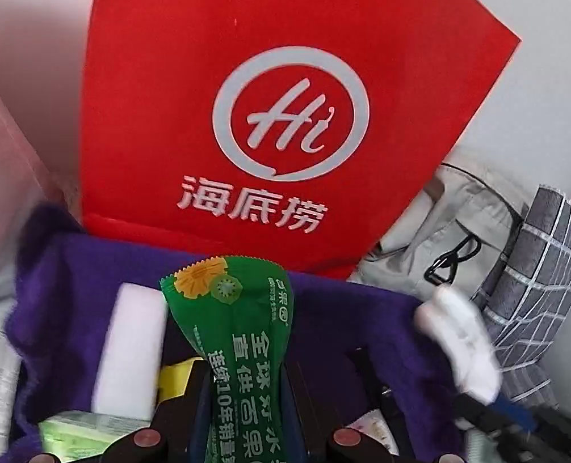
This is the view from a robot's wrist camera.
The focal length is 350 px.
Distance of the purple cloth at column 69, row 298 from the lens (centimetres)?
19.7 centimetres
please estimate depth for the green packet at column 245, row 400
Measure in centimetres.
10.7 centimetres
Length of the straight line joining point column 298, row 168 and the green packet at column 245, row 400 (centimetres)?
13.9 centimetres
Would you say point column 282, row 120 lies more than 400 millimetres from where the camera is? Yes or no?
no
